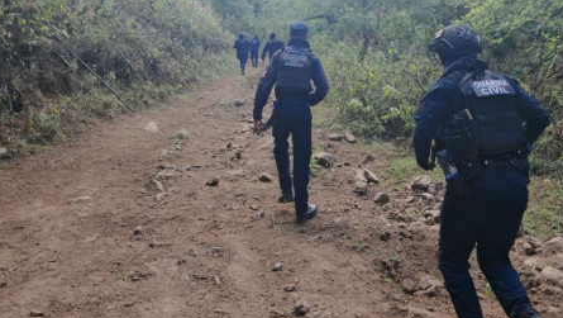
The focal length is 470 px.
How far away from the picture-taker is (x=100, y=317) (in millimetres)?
3618

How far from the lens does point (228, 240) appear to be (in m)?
4.98

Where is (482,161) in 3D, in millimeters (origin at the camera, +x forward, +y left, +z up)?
(3071, -1330, -13)

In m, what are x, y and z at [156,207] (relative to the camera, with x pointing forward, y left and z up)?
(5.87, 1.51, -0.56)

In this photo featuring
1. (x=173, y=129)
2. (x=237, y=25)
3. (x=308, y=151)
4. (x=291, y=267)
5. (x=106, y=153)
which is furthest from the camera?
(x=237, y=25)

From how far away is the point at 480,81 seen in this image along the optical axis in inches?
124

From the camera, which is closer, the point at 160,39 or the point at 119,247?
the point at 119,247

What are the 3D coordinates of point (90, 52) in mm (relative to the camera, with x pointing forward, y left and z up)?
(12170, 4878, 2748)

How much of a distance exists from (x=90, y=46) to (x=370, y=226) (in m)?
9.76

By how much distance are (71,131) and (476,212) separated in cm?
826

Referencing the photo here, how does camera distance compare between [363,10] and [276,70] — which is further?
[363,10]

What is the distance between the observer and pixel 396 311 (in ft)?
12.2

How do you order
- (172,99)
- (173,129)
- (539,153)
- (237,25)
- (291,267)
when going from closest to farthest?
(291,267) → (539,153) → (173,129) → (172,99) → (237,25)

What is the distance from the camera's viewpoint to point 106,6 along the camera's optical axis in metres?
13.7

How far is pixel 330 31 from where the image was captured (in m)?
23.5

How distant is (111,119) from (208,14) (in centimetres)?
1632

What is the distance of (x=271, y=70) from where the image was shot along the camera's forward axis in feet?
18.1

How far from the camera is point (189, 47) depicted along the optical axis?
20.5m

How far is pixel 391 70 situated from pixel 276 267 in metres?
7.40

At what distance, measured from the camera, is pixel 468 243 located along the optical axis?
317cm

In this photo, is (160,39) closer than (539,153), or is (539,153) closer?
(539,153)

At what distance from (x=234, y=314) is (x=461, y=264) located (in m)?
1.69

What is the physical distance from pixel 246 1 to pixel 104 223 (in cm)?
3195
